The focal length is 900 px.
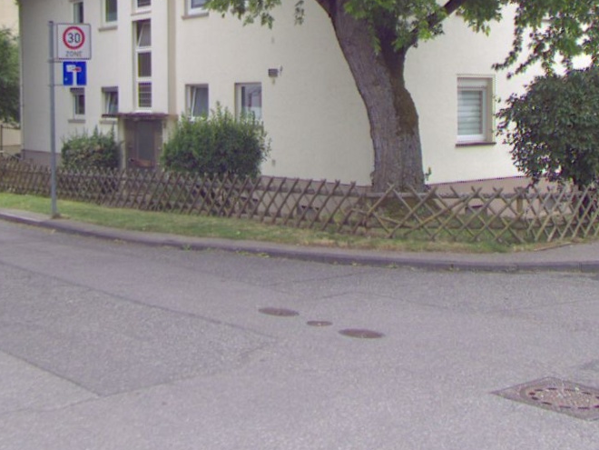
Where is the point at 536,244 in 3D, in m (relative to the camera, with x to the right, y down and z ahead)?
(2.98, 0.21, 11.78)

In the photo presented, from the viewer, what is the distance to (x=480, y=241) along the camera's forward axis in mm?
11791

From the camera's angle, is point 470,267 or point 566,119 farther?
point 566,119

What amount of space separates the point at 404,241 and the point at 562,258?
1.90 m

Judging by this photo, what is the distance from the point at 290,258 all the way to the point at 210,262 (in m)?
0.99

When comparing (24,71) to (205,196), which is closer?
(205,196)

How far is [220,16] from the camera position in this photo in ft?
72.8

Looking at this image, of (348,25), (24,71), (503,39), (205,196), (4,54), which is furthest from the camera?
(4,54)

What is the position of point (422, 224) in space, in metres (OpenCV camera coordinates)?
(1.66, -0.03, 12.58)

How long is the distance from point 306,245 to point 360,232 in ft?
3.25

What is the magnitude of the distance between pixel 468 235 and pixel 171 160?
7122 mm

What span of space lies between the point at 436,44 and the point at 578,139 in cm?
655

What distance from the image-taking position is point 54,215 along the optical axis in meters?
14.3

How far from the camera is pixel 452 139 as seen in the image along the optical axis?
19515 millimetres

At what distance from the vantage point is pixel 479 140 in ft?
66.1

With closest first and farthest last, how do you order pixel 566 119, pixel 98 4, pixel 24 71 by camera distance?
pixel 566 119, pixel 98 4, pixel 24 71

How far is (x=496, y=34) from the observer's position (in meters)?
20.2

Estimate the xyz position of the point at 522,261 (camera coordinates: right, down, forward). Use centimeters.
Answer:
(264, 39, 1111)

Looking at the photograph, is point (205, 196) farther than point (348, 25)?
Yes

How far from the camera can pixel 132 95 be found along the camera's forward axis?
25274mm

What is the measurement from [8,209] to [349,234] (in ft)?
22.4

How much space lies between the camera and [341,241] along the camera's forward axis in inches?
458

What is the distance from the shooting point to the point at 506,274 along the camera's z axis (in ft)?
33.3
